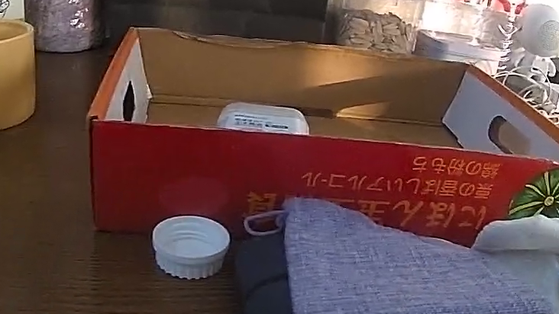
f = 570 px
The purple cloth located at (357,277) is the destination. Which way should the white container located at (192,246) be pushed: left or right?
right
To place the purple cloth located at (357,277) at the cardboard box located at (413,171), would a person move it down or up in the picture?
up
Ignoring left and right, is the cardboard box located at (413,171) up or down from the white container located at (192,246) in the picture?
up
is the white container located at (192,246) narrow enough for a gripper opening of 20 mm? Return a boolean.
false
